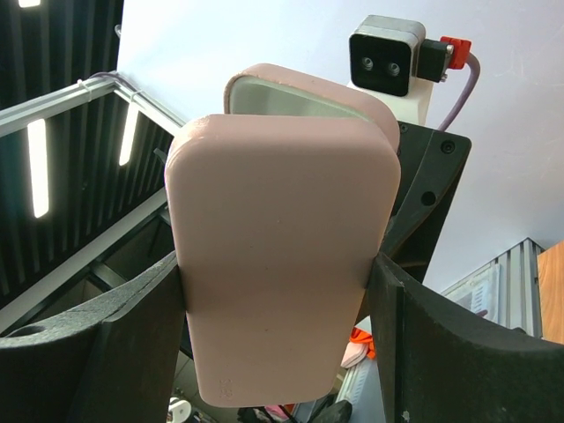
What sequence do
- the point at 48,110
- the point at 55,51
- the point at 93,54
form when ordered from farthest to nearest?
the point at 93,54 > the point at 55,51 > the point at 48,110

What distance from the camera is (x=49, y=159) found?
2667 millimetres

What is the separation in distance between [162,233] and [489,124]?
3.94 meters

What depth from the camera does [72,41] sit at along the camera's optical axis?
6.983 ft

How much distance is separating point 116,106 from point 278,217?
311.9cm

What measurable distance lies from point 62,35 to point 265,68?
7.898 ft

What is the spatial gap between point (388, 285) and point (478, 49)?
574mm

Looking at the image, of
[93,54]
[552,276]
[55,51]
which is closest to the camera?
[552,276]

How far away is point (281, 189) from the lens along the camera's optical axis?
0.11 meters

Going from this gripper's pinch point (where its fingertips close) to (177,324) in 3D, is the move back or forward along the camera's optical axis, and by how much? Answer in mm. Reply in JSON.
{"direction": "back", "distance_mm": 29}

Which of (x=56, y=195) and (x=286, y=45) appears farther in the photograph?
(x=56, y=195)

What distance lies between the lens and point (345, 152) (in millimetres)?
104

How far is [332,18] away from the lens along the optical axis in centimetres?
60.5

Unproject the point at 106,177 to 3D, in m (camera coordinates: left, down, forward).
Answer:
(1.508, -0.293, 3.307)

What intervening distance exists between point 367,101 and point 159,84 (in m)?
0.81

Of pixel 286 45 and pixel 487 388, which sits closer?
pixel 487 388

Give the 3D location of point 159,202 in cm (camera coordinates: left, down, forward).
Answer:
(129.1, -9.8, 404.8)

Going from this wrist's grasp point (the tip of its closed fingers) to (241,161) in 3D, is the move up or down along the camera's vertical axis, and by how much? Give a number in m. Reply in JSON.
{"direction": "up", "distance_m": 0.032}

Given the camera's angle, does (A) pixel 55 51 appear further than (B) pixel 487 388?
Yes

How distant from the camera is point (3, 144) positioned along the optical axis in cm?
233.9

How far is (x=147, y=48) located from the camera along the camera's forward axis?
2.630 feet

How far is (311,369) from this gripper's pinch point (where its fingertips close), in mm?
49

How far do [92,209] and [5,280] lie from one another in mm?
846

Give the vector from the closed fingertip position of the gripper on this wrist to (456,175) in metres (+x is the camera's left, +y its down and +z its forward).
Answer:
(-0.095, -0.038, 0.054)

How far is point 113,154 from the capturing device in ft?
10.45

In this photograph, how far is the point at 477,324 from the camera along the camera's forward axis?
0.247 feet

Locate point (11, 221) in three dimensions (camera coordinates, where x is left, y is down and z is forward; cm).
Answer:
(194.1, 7.2, 278.1)
